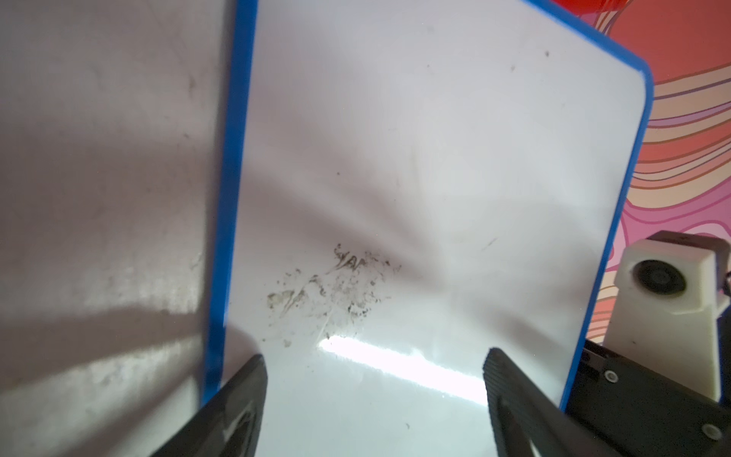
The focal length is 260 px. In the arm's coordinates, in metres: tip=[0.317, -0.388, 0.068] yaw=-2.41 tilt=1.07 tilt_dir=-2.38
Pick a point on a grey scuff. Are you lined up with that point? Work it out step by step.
Grey scuff: at (336, 285)
Where the gripper would land, going straight down: (301, 335)
Gap right in the picture: about 0.016 m
Gap up in the picture: about 0.016 m
Picture right, in the arm's axes = (cos(yaw), sin(yaw)) = (cos(-2.41), sin(-2.41)) = (-0.744, -0.668)
Picture up, in the arm's axes = (-sin(yaw), cos(yaw)) = (0.668, -0.744)
Move = gap right * picture right + gap up * picture up = 0.016 * (-0.744, -0.668) + 0.016 * (0.668, -0.744) = (-0.001, -0.023) m
Target = tip + move = (0.317, -0.388) + (-0.001, -0.023) = (0.316, -0.411) m
Distance to move = sqrt((-0.001)^2 + (-0.023)^2) = 0.023 m
Lined up (within 0.02 m)? 0.023 >= 0.02, so no
